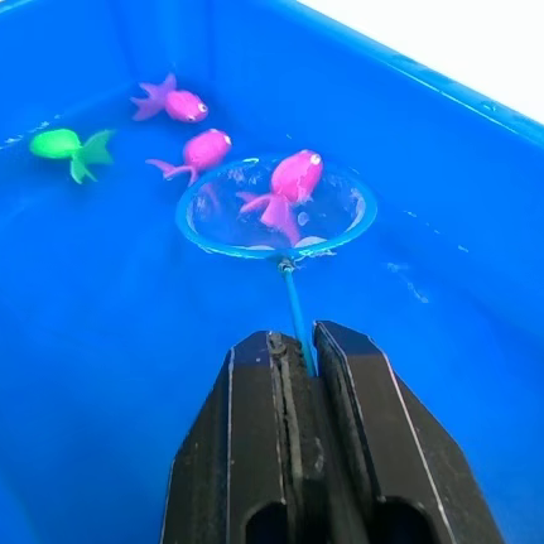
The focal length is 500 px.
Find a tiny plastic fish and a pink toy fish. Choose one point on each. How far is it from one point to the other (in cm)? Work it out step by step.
Tiny plastic fish: pixel (59, 144), depth ≈ 22.2 cm
Pink toy fish: pixel (183, 106), depth ≈ 24.2 cm
Gap across the image ≈ 5.8 cm
Depth gap = 24.2 - 22.2 = 2.0 cm
Distance = √(gap across the image² + depth gap²) = √(5.8² + 2.0²) = 6.1 cm
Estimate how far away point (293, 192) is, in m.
0.18
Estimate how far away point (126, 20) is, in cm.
22.9
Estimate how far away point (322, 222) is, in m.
0.18
